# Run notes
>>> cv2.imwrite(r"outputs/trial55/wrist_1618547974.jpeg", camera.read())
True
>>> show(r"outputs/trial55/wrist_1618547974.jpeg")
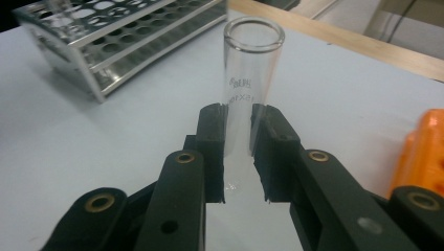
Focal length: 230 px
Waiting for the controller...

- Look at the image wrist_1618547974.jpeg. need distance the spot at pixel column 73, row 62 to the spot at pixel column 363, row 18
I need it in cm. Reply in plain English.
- Going straight from the spot at pixel column 73, row 62 to the spot at pixel column 363, row 18 covers 228.5 centimeters.
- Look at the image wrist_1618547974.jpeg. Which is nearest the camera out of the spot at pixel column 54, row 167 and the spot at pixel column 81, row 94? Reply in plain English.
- In the comparison between the spot at pixel column 54, row 167 and the spot at pixel column 81, row 94, the closer to the camera is the spot at pixel column 54, row 167.
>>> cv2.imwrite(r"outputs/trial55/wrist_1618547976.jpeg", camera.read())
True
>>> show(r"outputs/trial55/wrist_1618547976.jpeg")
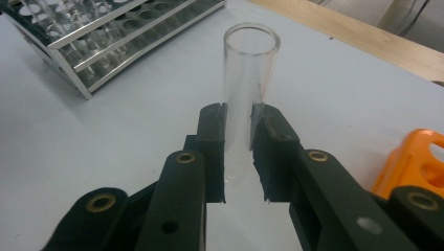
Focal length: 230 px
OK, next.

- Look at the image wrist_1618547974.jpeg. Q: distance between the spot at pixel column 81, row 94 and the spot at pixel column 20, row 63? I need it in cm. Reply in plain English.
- The segment joining the spot at pixel column 81, row 94 and the spot at pixel column 20, row 63 has a length of 11.7 centimeters.
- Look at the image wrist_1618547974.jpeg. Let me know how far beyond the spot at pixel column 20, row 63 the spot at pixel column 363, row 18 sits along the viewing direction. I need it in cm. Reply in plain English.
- The depth of the spot at pixel column 363, row 18 minus the depth of the spot at pixel column 20, row 63 comes out to 158.7 centimeters.
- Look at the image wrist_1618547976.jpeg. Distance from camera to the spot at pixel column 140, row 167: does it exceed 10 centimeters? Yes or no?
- Yes
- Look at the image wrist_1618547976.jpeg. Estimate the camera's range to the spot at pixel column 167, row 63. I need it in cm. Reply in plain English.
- From the lens, the spot at pixel column 167, row 63 is about 28.4 centimeters away.
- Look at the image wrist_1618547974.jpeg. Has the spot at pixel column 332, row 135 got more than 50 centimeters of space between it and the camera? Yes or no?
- No
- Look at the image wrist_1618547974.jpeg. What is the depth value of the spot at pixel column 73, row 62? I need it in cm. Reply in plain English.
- Measured from the camera, the spot at pixel column 73, row 62 is 21.6 centimeters away.
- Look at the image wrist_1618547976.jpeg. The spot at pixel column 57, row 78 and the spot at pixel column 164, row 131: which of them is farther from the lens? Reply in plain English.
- Between the spot at pixel column 57, row 78 and the spot at pixel column 164, row 131, the greater distance from the camera belongs to the spot at pixel column 57, row 78.
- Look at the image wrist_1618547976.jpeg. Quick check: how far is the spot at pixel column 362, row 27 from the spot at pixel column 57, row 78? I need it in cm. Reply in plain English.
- The segment joining the spot at pixel column 362, row 27 and the spot at pixel column 57, row 78 has a length of 43.7 centimeters.
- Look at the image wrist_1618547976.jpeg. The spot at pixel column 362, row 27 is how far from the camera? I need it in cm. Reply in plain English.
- From the lens, the spot at pixel column 362, row 27 is about 35.5 centimeters away.
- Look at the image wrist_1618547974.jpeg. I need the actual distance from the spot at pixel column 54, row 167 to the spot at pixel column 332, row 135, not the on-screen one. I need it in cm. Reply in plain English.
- The Euclidean distance from the spot at pixel column 54, row 167 to the spot at pixel column 332, row 135 measures 26.0 centimeters.
